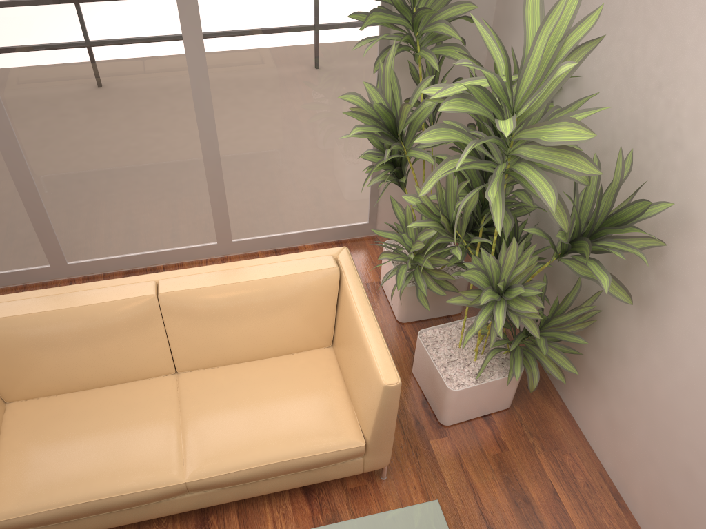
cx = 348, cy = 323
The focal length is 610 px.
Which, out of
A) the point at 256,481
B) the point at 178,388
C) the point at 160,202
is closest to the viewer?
the point at 256,481

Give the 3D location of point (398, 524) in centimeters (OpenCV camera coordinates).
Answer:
(18, 73, 219)

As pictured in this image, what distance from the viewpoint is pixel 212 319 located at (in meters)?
2.69

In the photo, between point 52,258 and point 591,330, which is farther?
point 52,258

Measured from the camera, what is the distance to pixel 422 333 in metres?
3.22

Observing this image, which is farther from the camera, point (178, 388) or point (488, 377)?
point (488, 377)

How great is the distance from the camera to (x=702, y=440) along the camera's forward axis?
2330 millimetres

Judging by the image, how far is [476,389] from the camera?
118 inches

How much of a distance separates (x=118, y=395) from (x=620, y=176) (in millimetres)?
2227

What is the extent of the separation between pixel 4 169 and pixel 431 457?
8.91ft

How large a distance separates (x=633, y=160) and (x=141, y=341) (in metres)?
2.20

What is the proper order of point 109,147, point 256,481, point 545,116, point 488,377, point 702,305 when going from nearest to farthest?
point 545,116
point 702,305
point 256,481
point 488,377
point 109,147

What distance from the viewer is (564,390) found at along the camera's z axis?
10.7 feet

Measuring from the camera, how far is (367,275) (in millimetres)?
3959

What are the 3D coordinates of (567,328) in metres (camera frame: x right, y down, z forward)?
(1.01, 0.02, 2.83)

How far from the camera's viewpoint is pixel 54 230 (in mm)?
3593

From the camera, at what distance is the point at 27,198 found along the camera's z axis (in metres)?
3.40

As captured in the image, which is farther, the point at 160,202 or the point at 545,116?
the point at 160,202

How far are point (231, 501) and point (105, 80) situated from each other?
85.2 inches

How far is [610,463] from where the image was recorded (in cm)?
296

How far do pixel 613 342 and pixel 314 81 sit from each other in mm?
2066

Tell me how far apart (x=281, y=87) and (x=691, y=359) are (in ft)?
7.91

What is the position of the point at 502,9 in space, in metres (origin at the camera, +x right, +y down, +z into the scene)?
(0.82, -1.67, 3.24)
